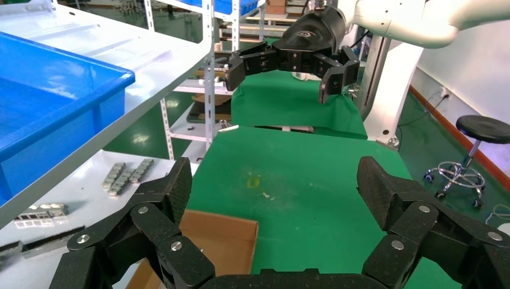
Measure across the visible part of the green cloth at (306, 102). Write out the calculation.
Real size ≈ 63.1 cm
Opposite edges: (233, 95), (357, 108)
Apparent size = √((357 - 233)² + (108 - 95)²) = 125 px
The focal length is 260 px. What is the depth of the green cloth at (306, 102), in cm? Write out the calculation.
Distance = focal length · real size / apparent size = 260 · 63.1 / 125 = 131.2 cm
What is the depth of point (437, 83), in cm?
293.6
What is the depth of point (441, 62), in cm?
290.2
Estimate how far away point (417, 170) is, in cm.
213.8
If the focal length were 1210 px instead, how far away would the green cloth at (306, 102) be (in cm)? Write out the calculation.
Distance = focal length · real size / apparent size = 1210 · 63.1 / 125 = 610.8 cm
